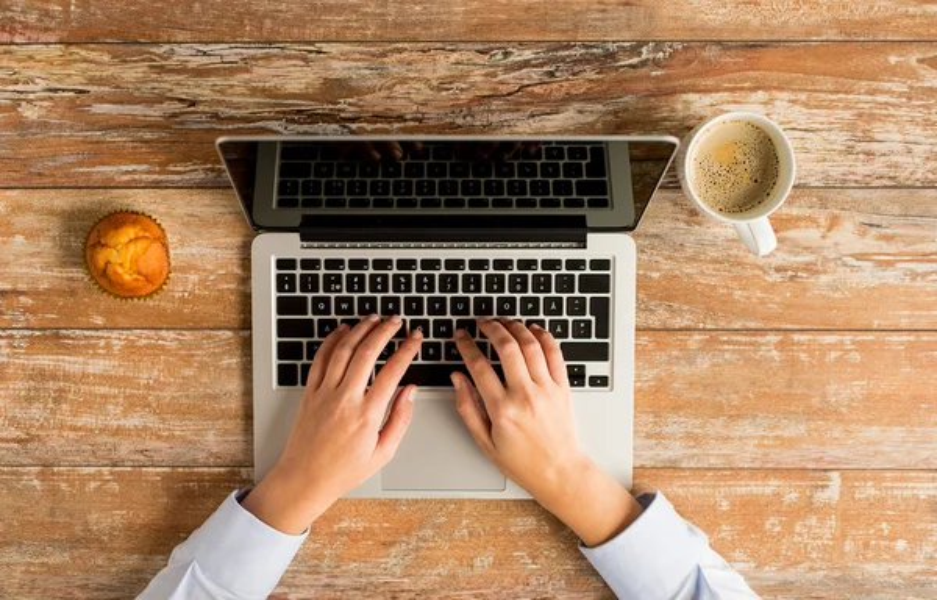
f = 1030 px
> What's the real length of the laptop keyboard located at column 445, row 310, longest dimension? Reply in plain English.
It's 0.273 m long.
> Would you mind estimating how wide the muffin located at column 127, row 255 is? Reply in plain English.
Approximately 0.069 m.
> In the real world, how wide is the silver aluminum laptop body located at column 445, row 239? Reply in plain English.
0.314 m wide.
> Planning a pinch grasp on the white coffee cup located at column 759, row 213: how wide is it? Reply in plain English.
I'd estimate 0.087 m.
